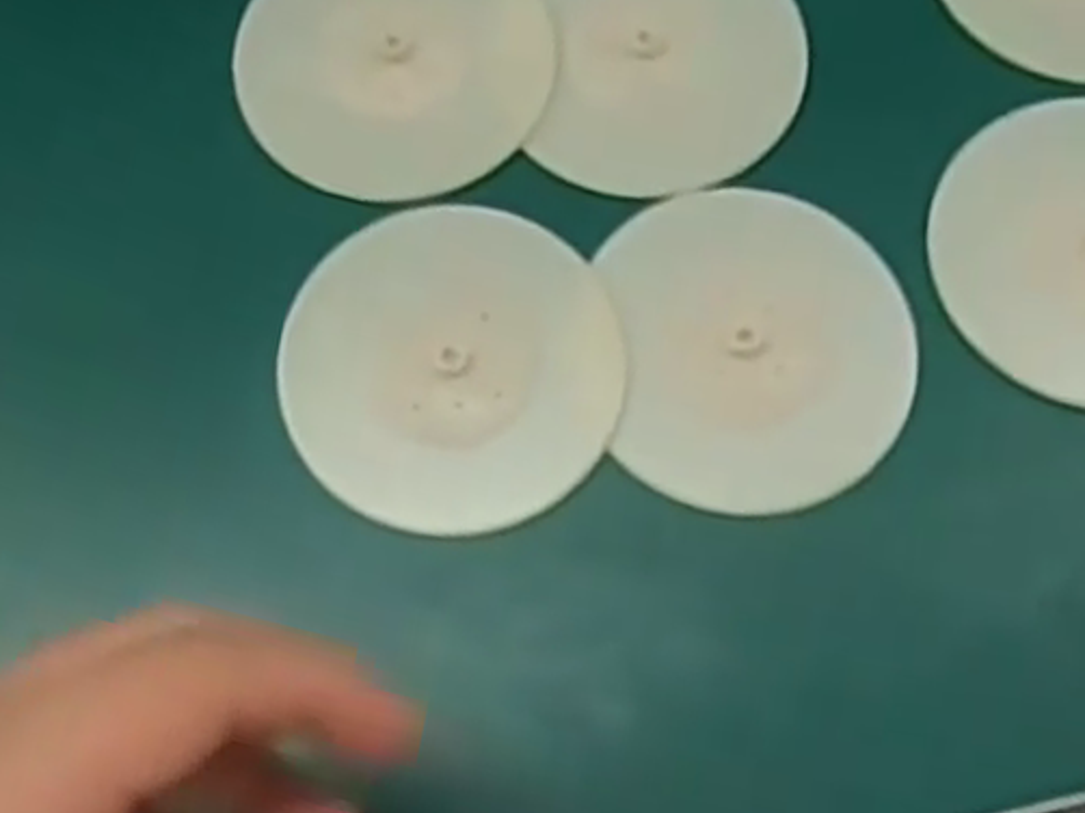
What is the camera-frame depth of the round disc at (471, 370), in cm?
38.7
